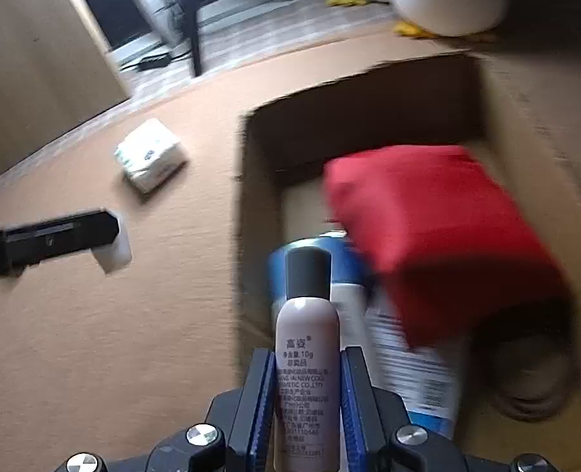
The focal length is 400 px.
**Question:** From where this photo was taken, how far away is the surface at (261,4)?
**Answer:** about 51.5 cm

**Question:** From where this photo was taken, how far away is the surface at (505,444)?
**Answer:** about 15.5 cm

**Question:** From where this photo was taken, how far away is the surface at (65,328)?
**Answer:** about 30.9 cm

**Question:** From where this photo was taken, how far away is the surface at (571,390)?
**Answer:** about 15.3 cm

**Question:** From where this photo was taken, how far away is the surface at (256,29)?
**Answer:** about 47.7 cm

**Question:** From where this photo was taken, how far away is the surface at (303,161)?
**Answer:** about 29.5 cm

